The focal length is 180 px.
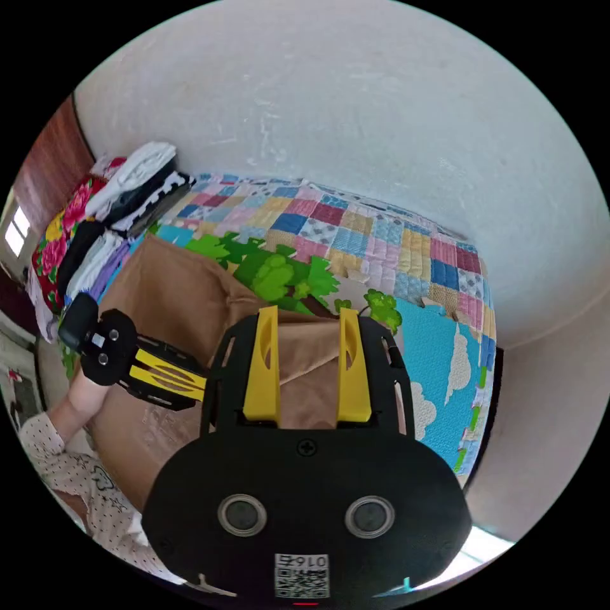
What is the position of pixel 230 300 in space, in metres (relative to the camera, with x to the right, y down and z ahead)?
(-0.149, -0.017, 0.322)

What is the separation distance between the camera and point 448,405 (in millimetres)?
229

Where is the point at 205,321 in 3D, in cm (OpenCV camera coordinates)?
(-19.5, 2.2, 30.8)

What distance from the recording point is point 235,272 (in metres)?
0.363

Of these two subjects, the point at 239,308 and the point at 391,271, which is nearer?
the point at 239,308

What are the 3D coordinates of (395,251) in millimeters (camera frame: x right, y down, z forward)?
(216, -144, 398)

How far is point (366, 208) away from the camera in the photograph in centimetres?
45.8

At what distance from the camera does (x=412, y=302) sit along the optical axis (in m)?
0.339

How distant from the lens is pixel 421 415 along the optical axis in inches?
9.02

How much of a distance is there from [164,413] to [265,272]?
34.8cm

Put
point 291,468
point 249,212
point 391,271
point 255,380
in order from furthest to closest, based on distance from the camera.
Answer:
point 249,212
point 391,271
point 255,380
point 291,468

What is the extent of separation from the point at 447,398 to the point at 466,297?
242 mm

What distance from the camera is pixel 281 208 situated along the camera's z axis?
46.5 centimetres

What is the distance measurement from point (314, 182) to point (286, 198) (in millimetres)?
123

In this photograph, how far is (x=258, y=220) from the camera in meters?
0.447

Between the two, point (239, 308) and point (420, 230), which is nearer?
point (239, 308)

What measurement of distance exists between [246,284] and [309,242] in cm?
17.8

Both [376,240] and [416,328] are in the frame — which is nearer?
[416,328]

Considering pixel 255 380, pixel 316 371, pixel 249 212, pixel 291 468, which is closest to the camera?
pixel 291 468

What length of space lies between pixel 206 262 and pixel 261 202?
27.1 centimetres

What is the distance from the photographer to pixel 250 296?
0.318 metres

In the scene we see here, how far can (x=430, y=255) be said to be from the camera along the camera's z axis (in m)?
0.385

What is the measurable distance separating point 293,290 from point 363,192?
0.411 m
